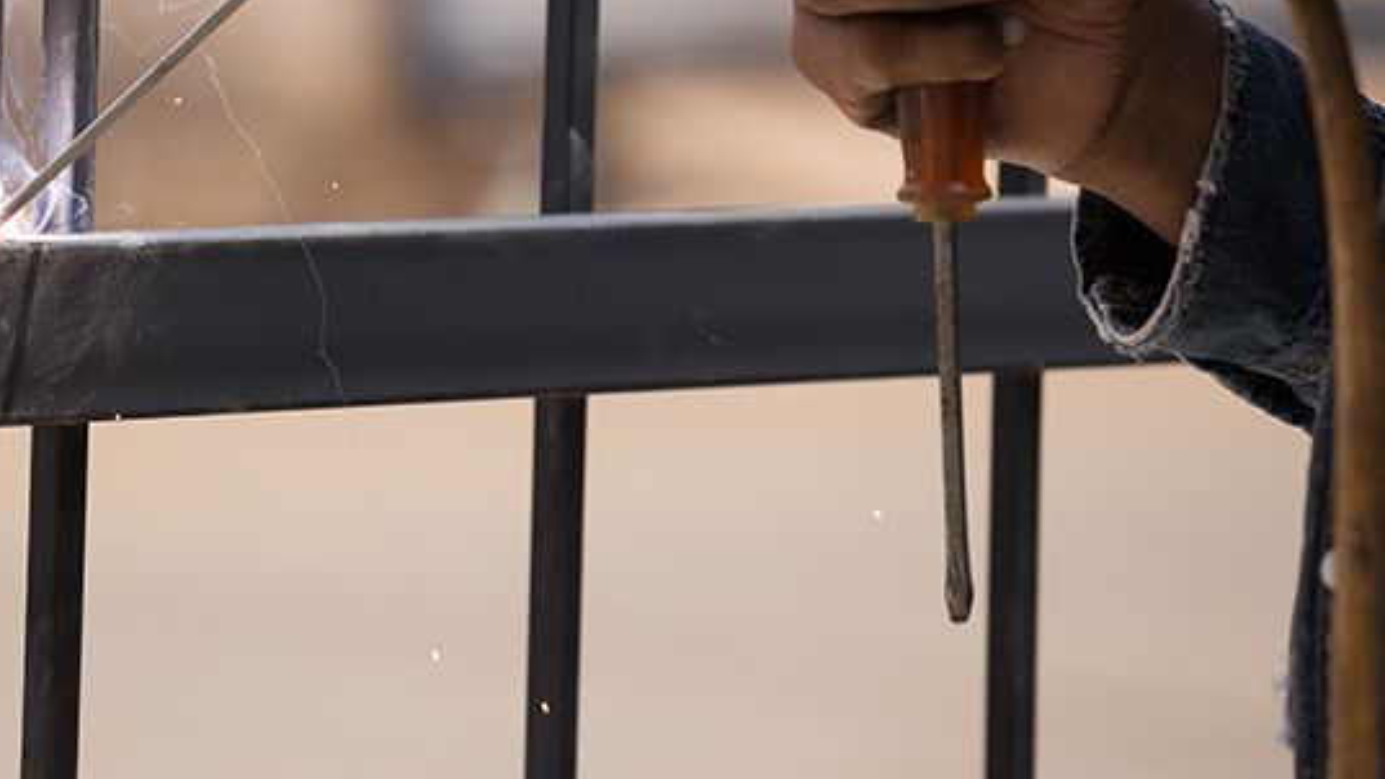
- For this image, determine the depth of the screwdriver metal shaft seen at (947, 205). No need to be exact. Don't use digits.
- eighty-four centimetres
- Along the viewing direction, how far away is the spot at (715, 287)? No need to be exact. Don't use digits.
- one hundred centimetres
- What's the range from the camera to the spot at (295, 127)? No need to be exact. Don't use digits.
- ninety-nine centimetres
- For the log: distance between the spot at (1063, 24) and the screwdriver metal shaft seen at (947, 205)? No need to be exact. Don't use digits.
- seven centimetres
- What's the depth of the spot at (1063, 24) in this frame? No need to be exact. Don't use digits.
- eighty-nine centimetres
